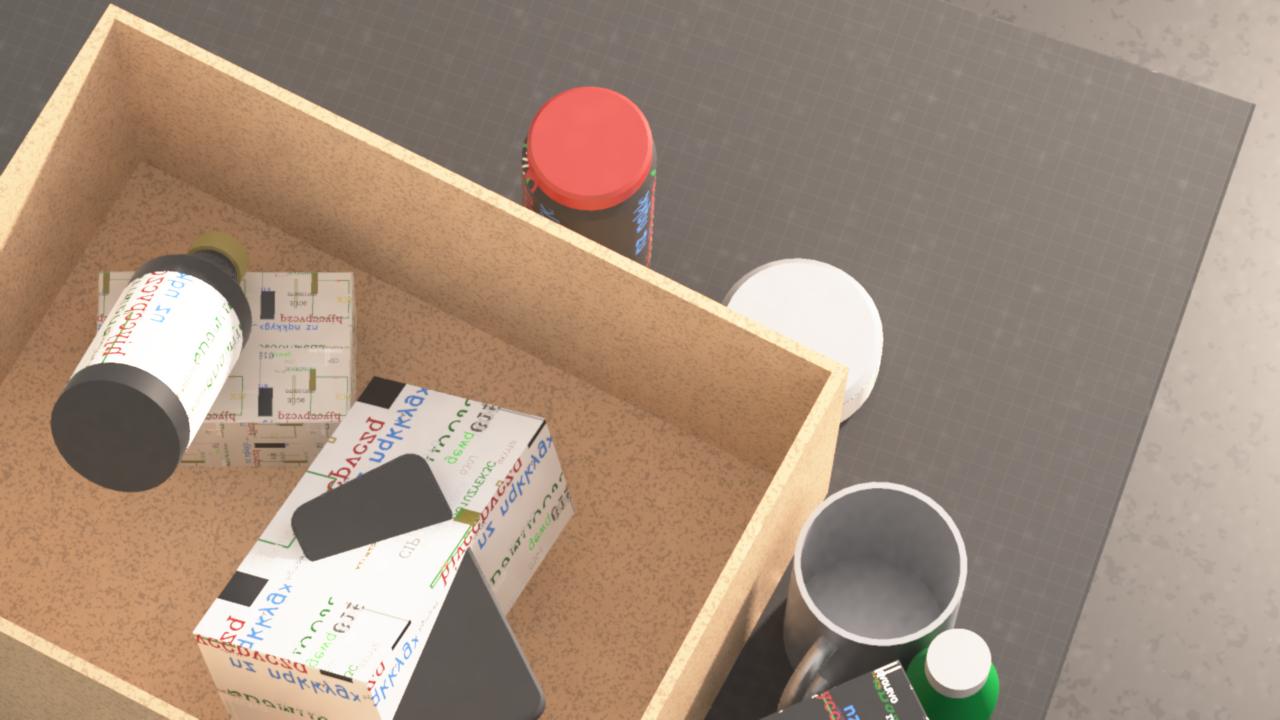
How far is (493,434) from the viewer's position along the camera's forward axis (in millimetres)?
2285

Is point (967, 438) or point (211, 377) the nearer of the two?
point (211, 377)

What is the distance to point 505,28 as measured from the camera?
247.6 centimetres

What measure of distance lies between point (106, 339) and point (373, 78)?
29.2 centimetres

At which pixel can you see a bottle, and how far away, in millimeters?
(155, 367), 2212 millimeters

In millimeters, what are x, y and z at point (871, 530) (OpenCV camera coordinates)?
(114, 84, 2330)

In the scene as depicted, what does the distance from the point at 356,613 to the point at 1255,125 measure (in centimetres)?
111.8

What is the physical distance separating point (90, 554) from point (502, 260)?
0.845ft

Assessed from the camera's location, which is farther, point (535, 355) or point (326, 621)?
point (535, 355)

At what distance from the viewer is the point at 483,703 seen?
7.266 ft

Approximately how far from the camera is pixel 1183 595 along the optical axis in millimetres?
3035

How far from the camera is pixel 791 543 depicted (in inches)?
92.10

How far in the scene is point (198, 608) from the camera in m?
2.350

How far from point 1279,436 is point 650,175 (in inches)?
34.91

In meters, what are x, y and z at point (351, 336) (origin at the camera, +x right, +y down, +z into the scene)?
(-0.142, -0.012, 2.339)

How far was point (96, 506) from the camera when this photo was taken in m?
2.369

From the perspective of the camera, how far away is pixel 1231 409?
3083 mm
